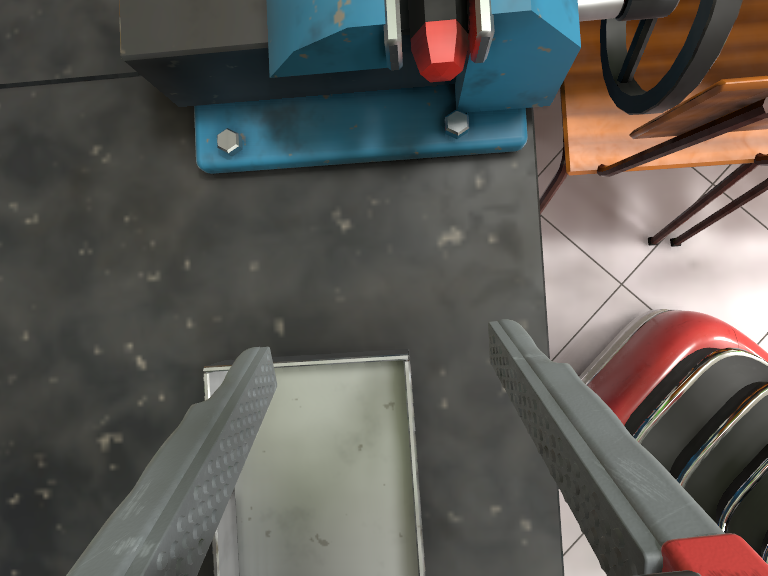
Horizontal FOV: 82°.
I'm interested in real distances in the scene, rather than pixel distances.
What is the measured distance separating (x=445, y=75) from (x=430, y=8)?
31 millimetres

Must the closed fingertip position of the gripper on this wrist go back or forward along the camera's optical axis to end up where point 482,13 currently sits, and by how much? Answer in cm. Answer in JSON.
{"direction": "forward", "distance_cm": 3.6}

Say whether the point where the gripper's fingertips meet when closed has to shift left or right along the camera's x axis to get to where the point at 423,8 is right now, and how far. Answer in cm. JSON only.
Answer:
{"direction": "right", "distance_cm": 2.1}

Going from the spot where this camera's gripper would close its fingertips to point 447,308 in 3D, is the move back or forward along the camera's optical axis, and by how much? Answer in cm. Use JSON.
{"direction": "forward", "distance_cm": 15.7}

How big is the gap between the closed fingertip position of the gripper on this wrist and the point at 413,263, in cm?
16.7

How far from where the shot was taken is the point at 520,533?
1.031 feet

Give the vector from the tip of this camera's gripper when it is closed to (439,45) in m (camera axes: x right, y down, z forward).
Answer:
(0.029, -0.146, 0.054)

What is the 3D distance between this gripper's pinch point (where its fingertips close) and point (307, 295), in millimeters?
175

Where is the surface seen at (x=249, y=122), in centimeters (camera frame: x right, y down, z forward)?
(-9.7, -11.9, 31.8)

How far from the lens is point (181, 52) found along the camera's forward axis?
0.840 ft

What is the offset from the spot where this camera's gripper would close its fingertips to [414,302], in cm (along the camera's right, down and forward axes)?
(2.4, -1.4, 15.9)

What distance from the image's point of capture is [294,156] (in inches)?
12.44

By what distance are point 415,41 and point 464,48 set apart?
2.6cm

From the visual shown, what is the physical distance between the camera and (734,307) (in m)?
1.132

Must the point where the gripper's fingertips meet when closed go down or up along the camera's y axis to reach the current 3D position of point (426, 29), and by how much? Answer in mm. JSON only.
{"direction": "up", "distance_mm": 153}

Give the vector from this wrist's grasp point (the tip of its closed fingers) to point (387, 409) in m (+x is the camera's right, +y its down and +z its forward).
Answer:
(0.004, 0.063, 0.154)

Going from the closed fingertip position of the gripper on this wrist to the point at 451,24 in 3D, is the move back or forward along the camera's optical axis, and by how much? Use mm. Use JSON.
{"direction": "forward", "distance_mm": 52}

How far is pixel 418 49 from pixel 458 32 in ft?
0.070

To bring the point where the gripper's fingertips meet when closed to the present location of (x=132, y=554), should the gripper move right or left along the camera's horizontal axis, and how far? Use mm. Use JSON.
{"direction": "left", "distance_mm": 43}

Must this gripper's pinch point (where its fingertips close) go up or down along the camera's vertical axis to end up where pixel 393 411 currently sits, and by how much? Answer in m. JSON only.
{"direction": "down", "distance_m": 0.065}
